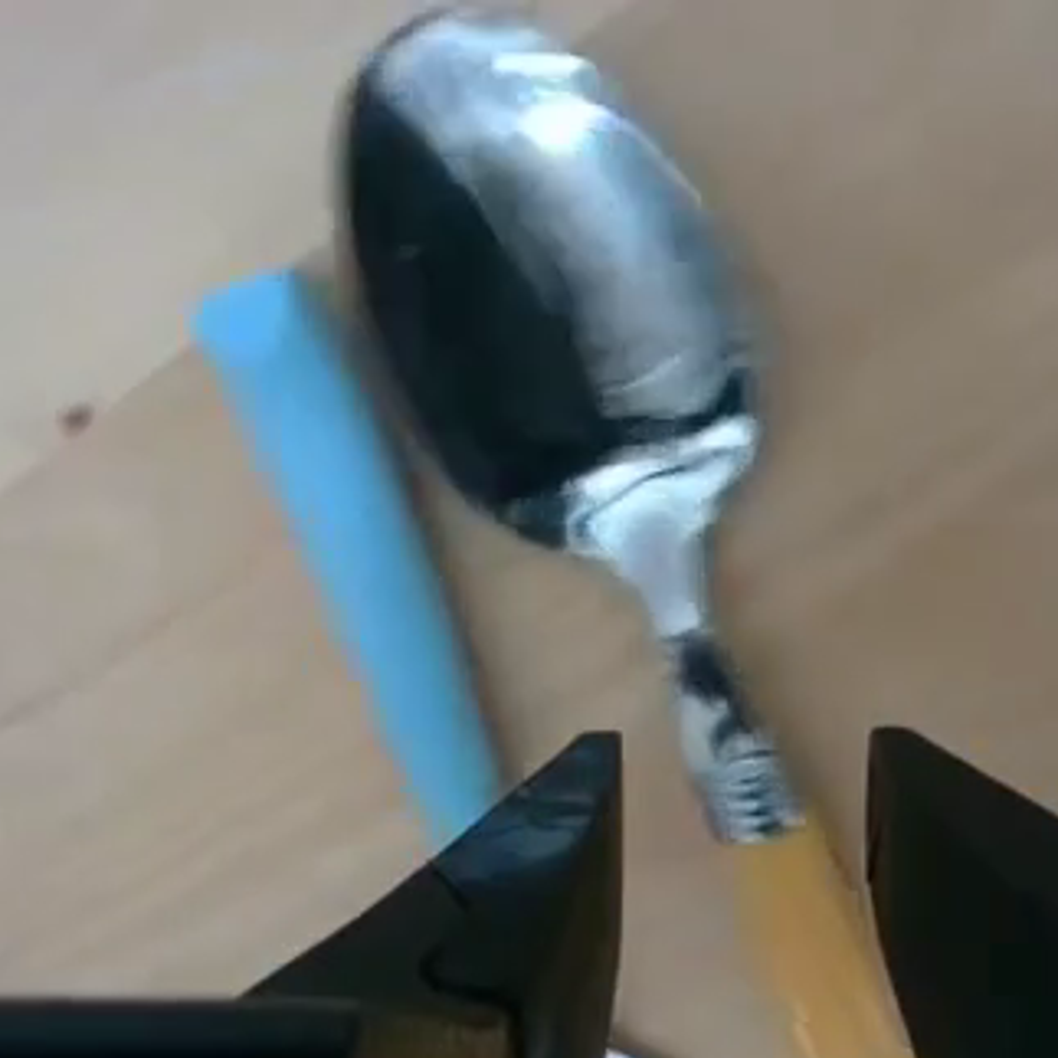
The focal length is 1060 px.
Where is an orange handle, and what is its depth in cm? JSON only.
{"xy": [702, 709], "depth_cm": 13.3}
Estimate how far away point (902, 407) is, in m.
0.124
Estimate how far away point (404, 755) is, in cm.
14.3
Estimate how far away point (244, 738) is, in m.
0.152
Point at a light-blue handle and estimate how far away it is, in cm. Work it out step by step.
Pixel: (345, 538)
Edge pixels: (312, 575), (419, 525)
Size in pixels = √((419 − 312)² + (575 − 525)²) = 118 px
True size ≈ 1.6 cm
Distance from the camera = focal length × true size ÷ size in pixels = 1060 × 1.6 ÷ 118 = 14.4 cm
